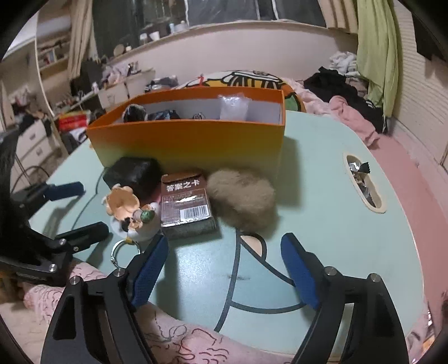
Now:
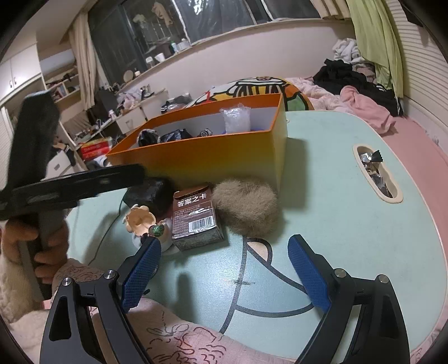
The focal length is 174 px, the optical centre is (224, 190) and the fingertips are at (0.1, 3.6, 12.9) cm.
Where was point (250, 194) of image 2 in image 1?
[249, 186]
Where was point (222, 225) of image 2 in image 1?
[215, 216]
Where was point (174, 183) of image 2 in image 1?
[162, 165]
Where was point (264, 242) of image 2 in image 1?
[258, 237]
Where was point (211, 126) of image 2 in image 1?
[205, 111]
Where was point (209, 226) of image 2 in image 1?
[203, 215]
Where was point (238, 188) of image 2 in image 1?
[237, 179]
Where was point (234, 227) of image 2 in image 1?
[227, 219]
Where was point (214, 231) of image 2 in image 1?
[208, 222]
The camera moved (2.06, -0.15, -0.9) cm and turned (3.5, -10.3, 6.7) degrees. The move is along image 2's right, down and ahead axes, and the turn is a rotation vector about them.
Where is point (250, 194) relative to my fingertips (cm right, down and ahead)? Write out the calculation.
In image 1: (249, 186)
Lens distortion: small
Without the rotation = (249, 186) rotated by (-3.5, 10.3, -6.7) degrees = (282, 192)
Parallax in x = 282 - 250 = 32 px
Pixels from centre = 282 - 224 = 58 px
Depth = (focal length × move right - pixels from centre × move ahead) / parallax = (174 × 2.06 - 58 × (-0.9)) / 32 = (358.44 - (-52.2)) / 32 = 410.64 / 32 = 12.8 cm
Right of the camera = (x - centre x) × depth / focal length = (250 - 224) × 12.8 / 174 = 1.9 cm
Down from the camera = (y - centre y) × depth / focal length = (194 - 190) × 12.8 / 174 = 0.3 cm
From the fingertips = (right, down, depth) - fingertips = (1.9, 0.3, 12.8) - (0.1, 3.6, 12.9) = (1.8, -3.3, -0.1) cm
Between the fingers? no
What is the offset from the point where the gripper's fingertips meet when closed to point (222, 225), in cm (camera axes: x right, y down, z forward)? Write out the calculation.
In image 1: (215, 216)
Lens distortion: small
Without the rotation = (215, 216) rotated by (-3.5, 10.3, -6.7) degrees = (250, 226)
Parallax in x = 250 - 222 = 28 px
Pixels from centre = 250 - 224 = 26 px
Depth = (focal length × move right - pixels from centre × move ahead) / parallax = (174 × 2.06 - 26 × (-0.9)) / 28 = (358.44 - (-23.4)) / 28 = 381.84 / 28 = 13.6 cm
Right of the camera = (x - centre x) × depth / focal length = (222 - 224) × 13.6 / 174 = -0.2 cm
Down from the camera = (y - centre y) × depth / focal length = (225 - 190) × 13.6 / 174 = 2.7 cm
From the fingertips = (right, down, depth) - fingertips = (-0.2, 2.7, 13.6) - (0.1, 3.6, 12.9) = (-0.3, -0.9, 0.7) cm
Between the fingers? maybe
